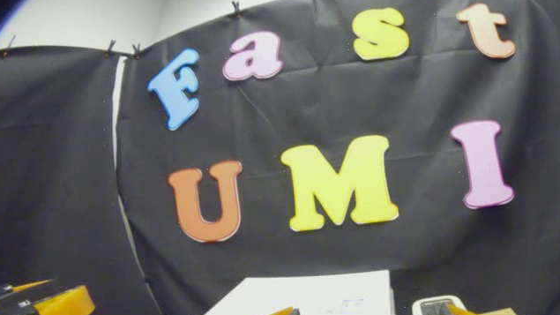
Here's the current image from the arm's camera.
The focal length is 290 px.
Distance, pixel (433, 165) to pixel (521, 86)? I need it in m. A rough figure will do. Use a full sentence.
distance from pixel (433, 165) to pixel (521, 86) is roughly 0.48 meters
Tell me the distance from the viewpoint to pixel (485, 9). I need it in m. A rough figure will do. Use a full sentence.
Looking through the camera, pixel (485, 9) is about 0.79 meters away.
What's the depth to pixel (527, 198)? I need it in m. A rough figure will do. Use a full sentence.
In camera coordinates, pixel (527, 198) has a depth of 0.67 meters.
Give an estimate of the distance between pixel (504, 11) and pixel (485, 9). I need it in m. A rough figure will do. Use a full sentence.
Pixel (504, 11) and pixel (485, 9) are 0.09 meters apart.
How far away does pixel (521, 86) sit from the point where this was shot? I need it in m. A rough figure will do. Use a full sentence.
The camera sees pixel (521, 86) at a depth of 0.70 meters.
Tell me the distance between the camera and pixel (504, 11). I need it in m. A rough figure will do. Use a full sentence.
The distance from the camera to pixel (504, 11) comes out to 0.76 meters.
